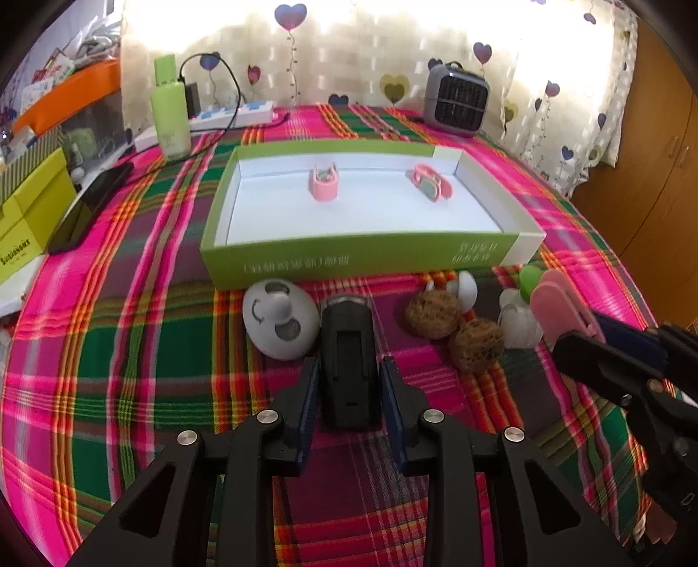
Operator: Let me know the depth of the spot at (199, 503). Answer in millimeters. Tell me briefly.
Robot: About 47 millimetres from the camera.
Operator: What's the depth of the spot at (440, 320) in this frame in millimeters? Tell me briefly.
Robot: 130 millimetres or so.
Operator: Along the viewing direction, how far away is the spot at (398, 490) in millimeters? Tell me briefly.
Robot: The camera is 97 millimetres from the spot at (398, 490).
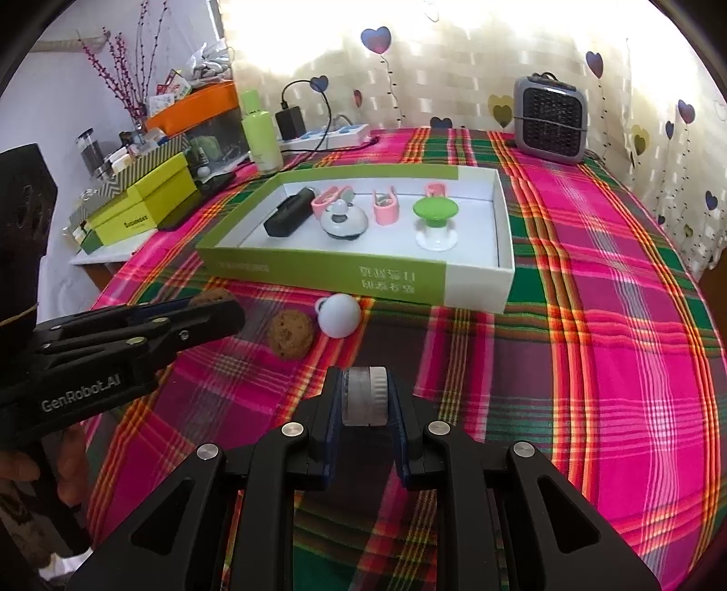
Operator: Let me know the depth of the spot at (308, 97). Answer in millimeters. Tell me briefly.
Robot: About 522 millimetres from the camera.
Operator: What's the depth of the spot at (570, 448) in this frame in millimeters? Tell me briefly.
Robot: 93 millimetres or so.
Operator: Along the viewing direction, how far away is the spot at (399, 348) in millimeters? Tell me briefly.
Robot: The camera is 154 millimetres from the spot at (399, 348).
